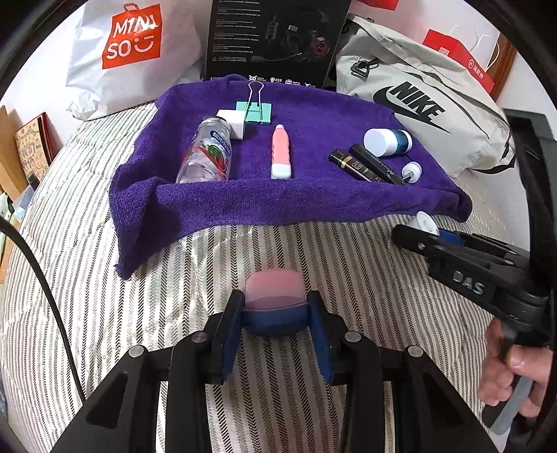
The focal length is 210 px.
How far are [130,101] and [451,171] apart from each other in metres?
0.545

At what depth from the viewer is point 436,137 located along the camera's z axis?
9.83 inches

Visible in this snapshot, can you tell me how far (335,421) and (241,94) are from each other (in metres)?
0.342

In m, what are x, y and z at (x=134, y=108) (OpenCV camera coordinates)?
(-0.221, -0.209, 0.231)

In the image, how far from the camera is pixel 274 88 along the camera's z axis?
23.5 centimetres

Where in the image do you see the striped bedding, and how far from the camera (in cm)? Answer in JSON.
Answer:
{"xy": [104, 286], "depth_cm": 11.1}

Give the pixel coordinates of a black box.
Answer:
(275,35)

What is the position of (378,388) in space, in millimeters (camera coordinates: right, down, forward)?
(32, 46, 50)

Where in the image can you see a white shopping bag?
[139,70]

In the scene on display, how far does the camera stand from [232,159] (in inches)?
7.14

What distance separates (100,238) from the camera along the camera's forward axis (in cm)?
12.7

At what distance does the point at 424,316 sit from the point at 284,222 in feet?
0.460

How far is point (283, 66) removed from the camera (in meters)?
0.268

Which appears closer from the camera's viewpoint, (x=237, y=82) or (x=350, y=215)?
(x=350, y=215)

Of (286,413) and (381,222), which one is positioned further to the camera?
(381,222)

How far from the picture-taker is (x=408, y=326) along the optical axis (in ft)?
0.432

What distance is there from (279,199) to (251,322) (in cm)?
7.7

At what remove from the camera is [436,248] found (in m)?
0.109

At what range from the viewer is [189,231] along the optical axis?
14.1 centimetres

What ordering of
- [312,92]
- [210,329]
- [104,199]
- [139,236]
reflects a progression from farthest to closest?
[312,92], [104,199], [139,236], [210,329]
